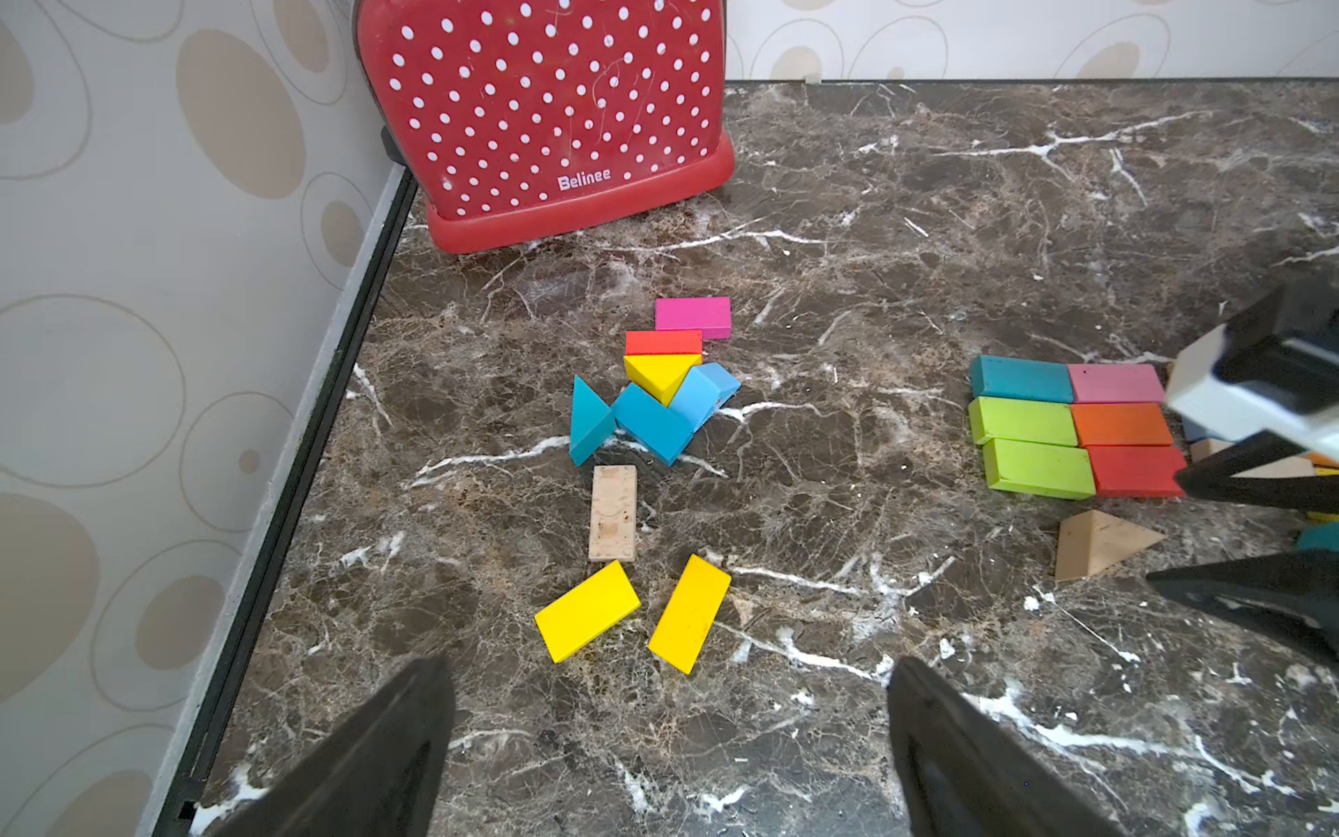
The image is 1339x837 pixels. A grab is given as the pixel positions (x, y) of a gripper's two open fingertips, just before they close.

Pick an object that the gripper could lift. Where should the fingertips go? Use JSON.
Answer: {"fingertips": [[575, 549], [652, 579]]}

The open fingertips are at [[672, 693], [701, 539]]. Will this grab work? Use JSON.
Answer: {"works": true}

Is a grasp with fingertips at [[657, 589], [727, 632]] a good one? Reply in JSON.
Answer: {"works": true}

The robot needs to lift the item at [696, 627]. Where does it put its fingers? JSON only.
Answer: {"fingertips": [[656, 591], [725, 634]]}

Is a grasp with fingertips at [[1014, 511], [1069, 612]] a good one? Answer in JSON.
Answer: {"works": false, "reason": "slips"}

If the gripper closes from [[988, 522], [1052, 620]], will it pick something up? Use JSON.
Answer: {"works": false, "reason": "misses"}

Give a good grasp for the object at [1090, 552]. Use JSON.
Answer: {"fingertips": [[1053, 503], [1111, 581]]}

